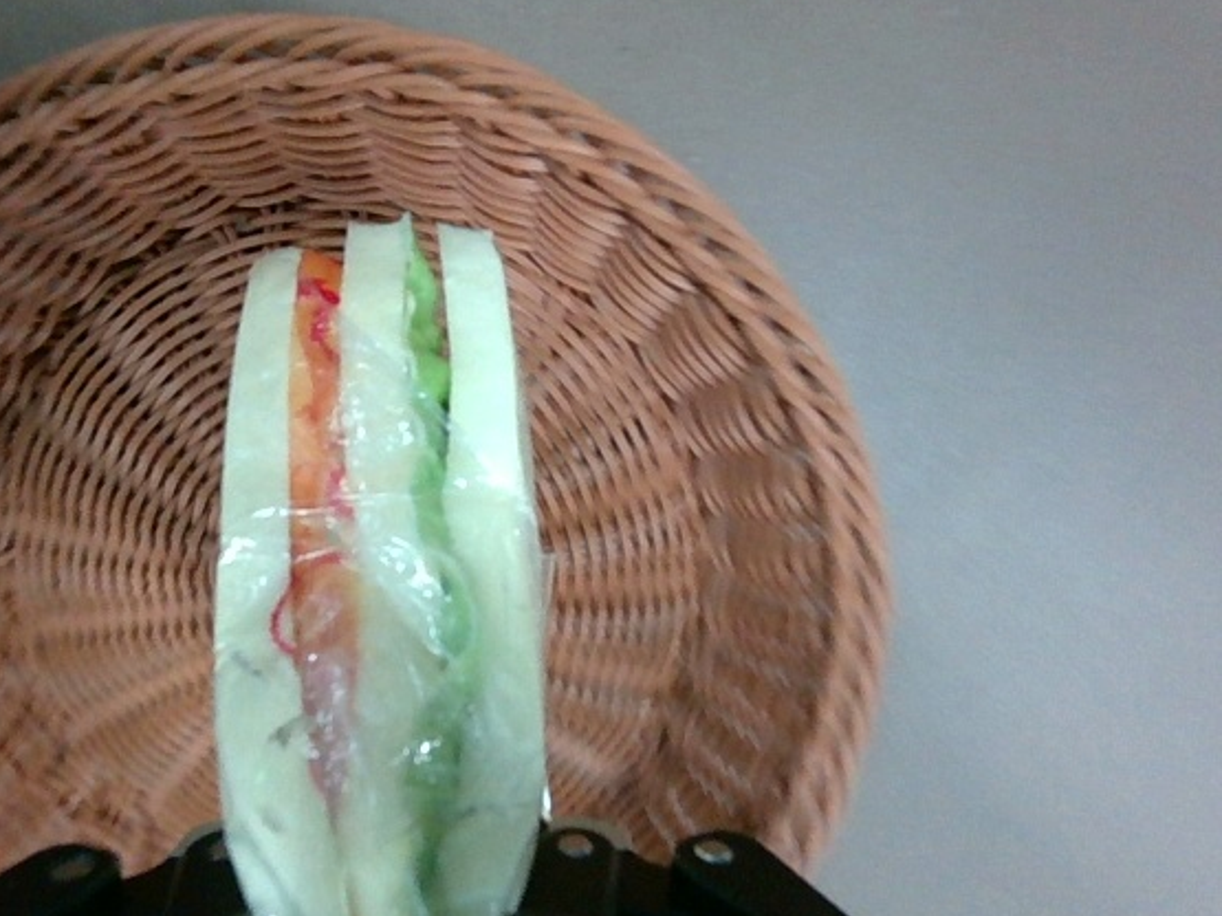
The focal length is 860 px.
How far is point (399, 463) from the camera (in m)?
0.112
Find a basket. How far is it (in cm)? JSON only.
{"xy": [31, 470], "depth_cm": 24.3}
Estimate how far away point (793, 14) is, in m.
0.234
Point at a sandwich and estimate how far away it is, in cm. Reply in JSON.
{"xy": [379, 606], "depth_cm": 10.6}
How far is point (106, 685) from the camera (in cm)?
24.9
